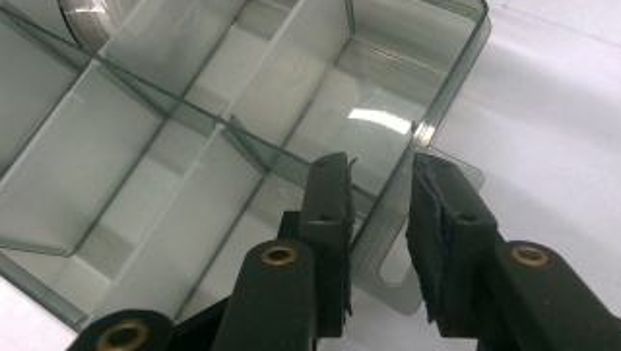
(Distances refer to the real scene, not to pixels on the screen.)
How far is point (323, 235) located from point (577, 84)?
0.122m

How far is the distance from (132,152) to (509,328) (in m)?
0.143

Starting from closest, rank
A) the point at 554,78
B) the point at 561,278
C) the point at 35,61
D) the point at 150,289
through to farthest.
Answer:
1. the point at 561,278
2. the point at 150,289
3. the point at 554,78
4. the point at 35,61

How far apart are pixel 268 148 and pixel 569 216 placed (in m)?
0.098

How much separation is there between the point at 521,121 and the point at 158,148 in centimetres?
13.4

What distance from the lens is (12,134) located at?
173mm

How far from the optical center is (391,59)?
0.158 m

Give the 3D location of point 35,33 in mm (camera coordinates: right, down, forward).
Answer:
(-94, -49, 153)

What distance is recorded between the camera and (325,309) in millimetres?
79

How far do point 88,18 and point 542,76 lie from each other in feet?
0.501

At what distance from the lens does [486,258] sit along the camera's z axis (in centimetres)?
7.0

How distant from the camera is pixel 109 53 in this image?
0.439ft

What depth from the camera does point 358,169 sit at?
0.148m

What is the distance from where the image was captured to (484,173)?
0.456 ft

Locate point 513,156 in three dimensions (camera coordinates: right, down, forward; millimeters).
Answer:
(69, -7, 139)

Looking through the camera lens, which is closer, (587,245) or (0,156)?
(587,245)

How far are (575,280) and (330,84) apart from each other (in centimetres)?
11.6

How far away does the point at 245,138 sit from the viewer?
11.8cm

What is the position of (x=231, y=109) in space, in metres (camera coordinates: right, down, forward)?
(-0.021, -0.018, 0.118)

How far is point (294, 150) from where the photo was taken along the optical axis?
0.156 meters

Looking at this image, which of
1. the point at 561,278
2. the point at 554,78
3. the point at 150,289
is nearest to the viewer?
the point at 561,278

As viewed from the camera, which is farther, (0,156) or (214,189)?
(0,156)
